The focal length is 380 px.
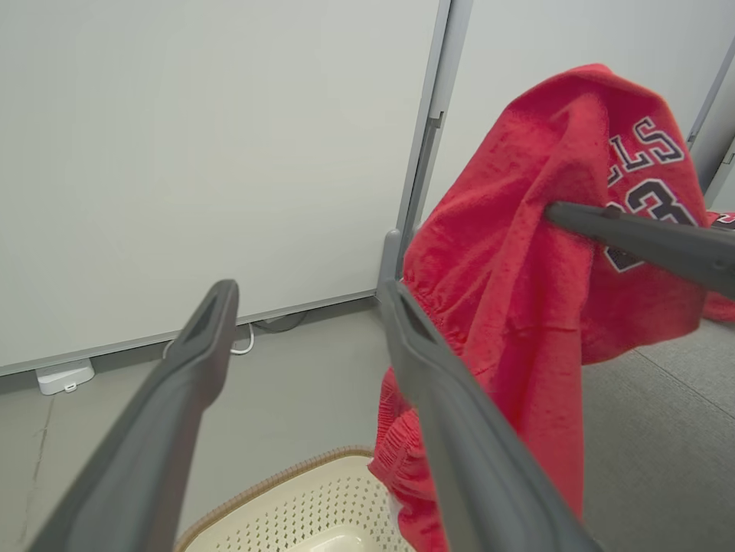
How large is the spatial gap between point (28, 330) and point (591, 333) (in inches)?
31.04

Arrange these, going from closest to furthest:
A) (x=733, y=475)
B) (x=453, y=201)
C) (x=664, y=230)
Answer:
1. (x=664, y=230)
2. (x=453, y=201)
3. (x=733, y=475)

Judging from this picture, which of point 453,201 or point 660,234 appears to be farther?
point 453,201

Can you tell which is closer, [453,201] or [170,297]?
[453,201]

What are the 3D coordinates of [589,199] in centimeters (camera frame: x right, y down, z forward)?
(10.2, -3.5, 18.3)

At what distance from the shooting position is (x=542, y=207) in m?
0.189

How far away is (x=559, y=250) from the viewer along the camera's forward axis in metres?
0.186

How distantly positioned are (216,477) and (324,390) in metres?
0.258

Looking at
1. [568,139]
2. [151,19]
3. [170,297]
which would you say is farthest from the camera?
[170,297]

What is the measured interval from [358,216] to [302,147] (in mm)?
209

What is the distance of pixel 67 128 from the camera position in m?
0.470

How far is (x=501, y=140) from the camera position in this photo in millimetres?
210

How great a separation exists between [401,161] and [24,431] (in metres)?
0.870

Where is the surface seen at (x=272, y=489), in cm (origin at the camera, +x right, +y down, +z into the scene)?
(-11.0, 24.8, 42.7)

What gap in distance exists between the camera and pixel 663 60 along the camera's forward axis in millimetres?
1033

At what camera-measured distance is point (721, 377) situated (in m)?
0.395

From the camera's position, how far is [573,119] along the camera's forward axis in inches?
7.13

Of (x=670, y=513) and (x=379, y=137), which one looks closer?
(x=670, y=513)

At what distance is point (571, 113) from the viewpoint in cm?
18.5

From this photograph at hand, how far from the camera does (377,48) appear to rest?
0.659 metres

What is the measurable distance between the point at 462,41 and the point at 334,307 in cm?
66.8

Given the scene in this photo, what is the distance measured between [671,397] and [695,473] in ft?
0.227

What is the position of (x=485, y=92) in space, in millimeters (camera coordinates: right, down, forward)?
(253, -396, 826)
